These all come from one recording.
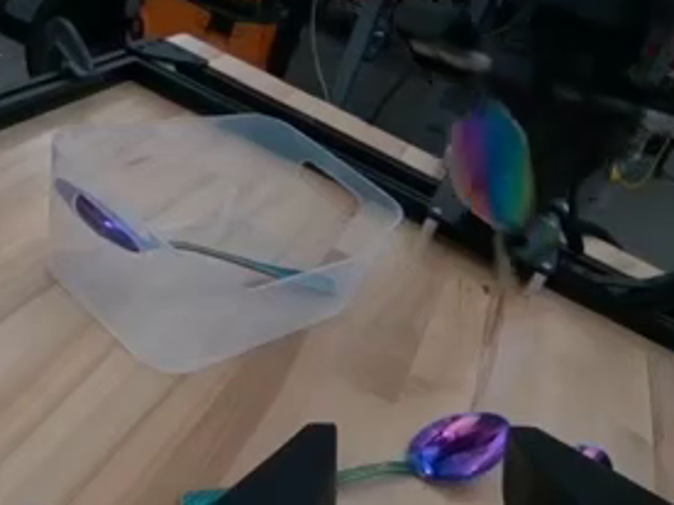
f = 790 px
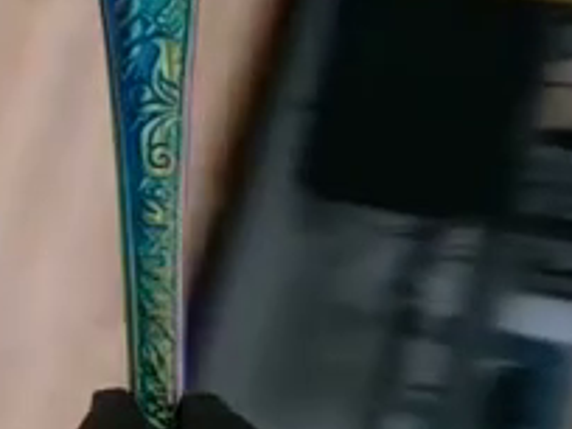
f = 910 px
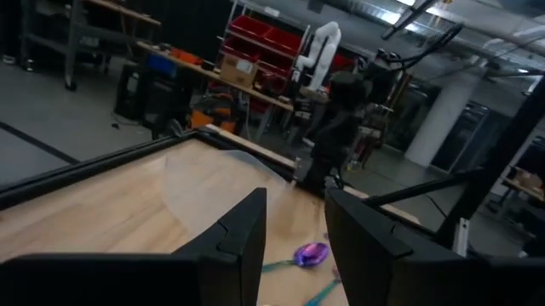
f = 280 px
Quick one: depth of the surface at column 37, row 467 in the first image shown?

35.1 cm

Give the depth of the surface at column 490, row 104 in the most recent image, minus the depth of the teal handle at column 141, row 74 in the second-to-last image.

431.6 cm

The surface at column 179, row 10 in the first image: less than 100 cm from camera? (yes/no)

no

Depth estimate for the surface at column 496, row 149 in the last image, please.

62.5 cm

